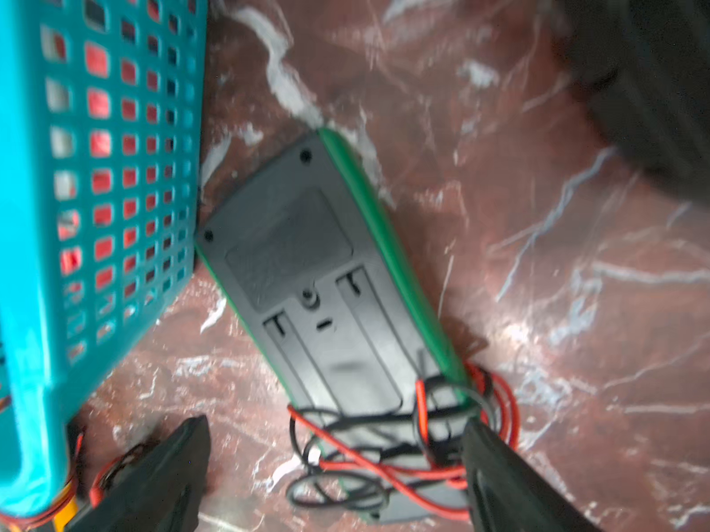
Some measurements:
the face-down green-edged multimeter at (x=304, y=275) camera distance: 13.1 centimetres
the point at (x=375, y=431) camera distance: 14.2 centimetres
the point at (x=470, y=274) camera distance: 14.8 centimetres
